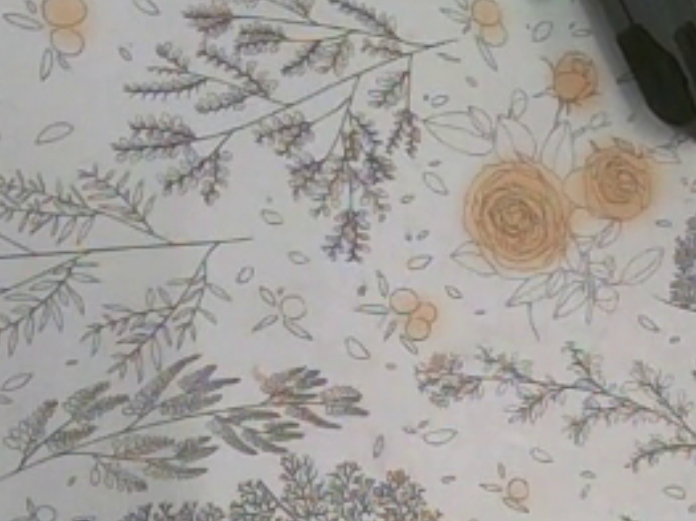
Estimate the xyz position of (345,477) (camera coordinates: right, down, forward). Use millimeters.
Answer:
(-1, 69, 355)

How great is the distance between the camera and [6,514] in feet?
1.08

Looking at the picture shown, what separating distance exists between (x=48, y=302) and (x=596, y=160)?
0.19 m

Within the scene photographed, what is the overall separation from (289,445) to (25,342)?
0.08 m

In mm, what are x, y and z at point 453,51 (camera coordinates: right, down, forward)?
(37, -70, 397)

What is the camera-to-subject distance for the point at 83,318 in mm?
347

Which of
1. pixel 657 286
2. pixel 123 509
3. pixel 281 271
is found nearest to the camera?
pixel 123 509

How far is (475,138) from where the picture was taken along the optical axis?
392 mm

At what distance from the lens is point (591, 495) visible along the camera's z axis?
1.222ft

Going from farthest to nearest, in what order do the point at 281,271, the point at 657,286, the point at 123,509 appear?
1. the point at 657,286
2. the point at 281,271
3. the point at 123,509

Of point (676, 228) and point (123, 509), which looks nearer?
point (123, 509)

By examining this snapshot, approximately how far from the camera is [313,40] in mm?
385

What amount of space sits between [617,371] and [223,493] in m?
0.14

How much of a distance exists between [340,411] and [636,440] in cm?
10.5

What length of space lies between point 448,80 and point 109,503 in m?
0.18

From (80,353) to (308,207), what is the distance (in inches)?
3.33

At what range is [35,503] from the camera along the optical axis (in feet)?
1.09

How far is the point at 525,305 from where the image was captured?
0.38 meters

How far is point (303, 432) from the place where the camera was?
355 millimetres

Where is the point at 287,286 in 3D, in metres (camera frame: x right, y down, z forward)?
(-0.018, 0.009, 0.364)

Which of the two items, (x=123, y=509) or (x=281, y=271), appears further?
(x=281, y=271)

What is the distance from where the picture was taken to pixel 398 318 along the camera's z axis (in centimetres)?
37.1
